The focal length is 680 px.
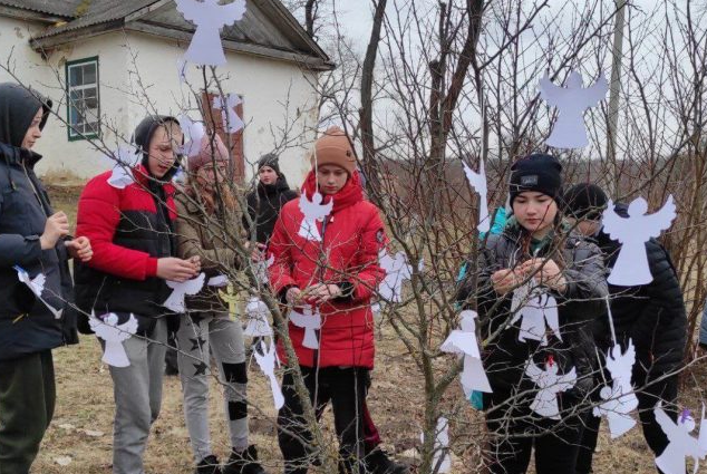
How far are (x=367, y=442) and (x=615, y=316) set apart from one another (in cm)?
139

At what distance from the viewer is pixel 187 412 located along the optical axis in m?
3.21

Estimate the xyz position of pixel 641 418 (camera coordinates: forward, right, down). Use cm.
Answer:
(360, 151, 95)

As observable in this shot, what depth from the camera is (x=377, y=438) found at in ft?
11.1

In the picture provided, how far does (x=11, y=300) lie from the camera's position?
238 cm

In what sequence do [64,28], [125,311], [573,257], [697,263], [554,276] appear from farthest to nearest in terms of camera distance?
[64,28]
[697,263]
[125,311]
[573,257]
[554,276]

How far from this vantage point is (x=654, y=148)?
4.65 m

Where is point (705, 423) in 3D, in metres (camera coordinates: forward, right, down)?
(1.98, 1.01, 0.54)

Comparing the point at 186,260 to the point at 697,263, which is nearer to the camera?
the point at 186,260

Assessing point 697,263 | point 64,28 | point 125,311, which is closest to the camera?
point 125,311

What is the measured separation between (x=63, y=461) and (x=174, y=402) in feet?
3.43

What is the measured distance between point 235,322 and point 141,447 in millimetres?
705

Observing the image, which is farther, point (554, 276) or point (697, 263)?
point (697, 263)

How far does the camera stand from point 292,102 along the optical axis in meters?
15.2

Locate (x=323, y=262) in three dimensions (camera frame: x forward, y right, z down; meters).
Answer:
(1.90, -0.08, 0.07)

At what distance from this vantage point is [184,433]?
4073 mm

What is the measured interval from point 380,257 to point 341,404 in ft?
3.04

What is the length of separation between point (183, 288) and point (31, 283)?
58 cm

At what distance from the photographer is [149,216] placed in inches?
110

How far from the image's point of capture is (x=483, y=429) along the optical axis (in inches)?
95.3

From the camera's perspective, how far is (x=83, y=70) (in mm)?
13356

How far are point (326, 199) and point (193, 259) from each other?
1.93ft
